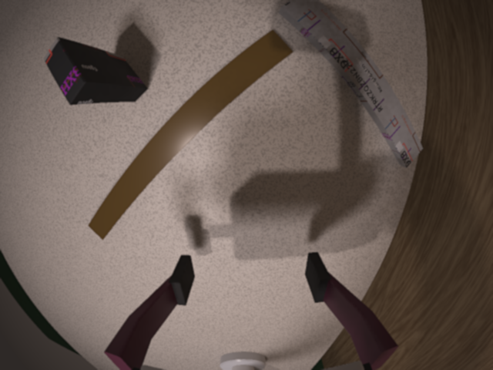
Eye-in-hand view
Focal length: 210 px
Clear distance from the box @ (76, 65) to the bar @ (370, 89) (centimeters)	12.4 centimeters
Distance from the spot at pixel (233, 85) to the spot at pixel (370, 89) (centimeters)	11.3 centimeters
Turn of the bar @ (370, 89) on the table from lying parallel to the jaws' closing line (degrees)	45 deg
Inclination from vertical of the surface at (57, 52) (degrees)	90 deg
